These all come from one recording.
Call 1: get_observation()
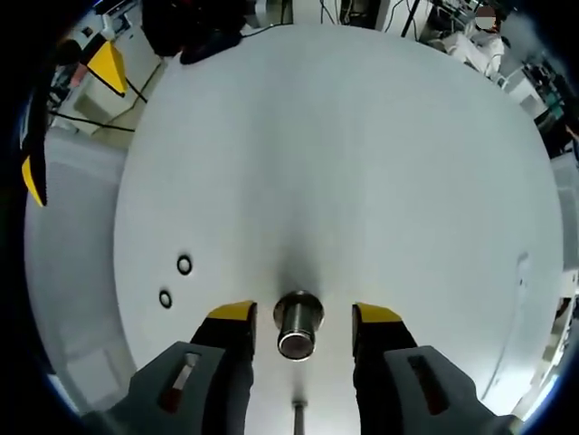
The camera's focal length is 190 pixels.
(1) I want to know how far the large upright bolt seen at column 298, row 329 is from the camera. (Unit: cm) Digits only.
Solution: 8.2
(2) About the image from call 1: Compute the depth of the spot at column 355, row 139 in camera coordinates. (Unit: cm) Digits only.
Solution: 16.1
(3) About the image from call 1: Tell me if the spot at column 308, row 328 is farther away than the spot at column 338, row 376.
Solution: no
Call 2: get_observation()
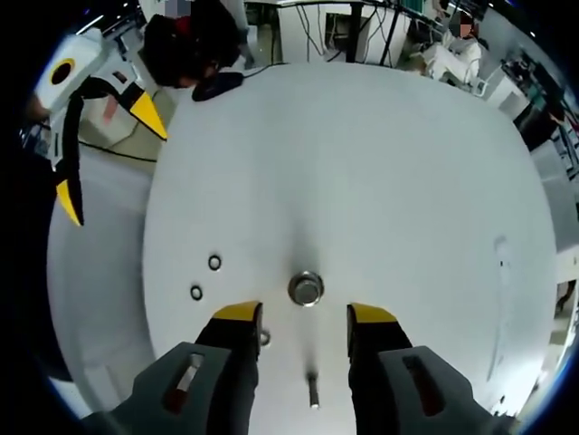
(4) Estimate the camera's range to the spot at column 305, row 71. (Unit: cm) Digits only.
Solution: 30.1
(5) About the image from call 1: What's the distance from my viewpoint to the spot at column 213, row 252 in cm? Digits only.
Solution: 15.1
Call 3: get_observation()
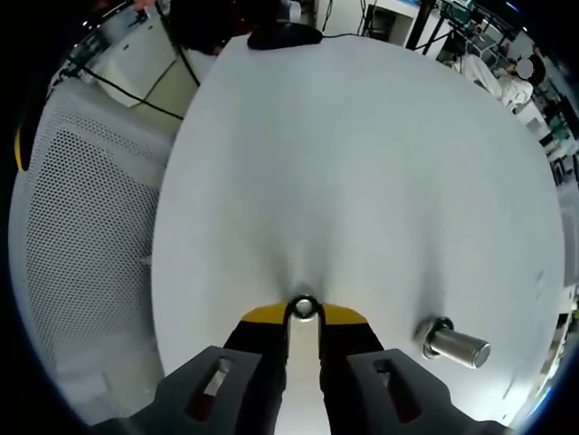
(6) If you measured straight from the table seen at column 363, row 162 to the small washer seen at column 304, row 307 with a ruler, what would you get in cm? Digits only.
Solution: 11.6
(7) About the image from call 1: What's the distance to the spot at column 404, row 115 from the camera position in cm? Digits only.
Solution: 16.5
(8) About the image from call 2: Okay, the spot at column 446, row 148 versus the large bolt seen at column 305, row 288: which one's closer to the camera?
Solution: large bolt seen at column 305, row 288
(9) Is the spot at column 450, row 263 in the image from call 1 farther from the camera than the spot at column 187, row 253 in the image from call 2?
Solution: no
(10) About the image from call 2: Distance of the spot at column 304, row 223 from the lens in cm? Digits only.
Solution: 21.6
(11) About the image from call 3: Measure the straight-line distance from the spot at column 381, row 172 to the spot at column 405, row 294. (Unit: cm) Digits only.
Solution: 9.6
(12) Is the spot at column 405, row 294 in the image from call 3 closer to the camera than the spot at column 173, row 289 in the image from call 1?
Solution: yes
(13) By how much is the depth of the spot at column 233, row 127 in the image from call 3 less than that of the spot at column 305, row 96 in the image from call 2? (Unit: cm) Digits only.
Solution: 12.3
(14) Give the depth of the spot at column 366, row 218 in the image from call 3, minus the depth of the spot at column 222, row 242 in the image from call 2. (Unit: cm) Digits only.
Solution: -8.2
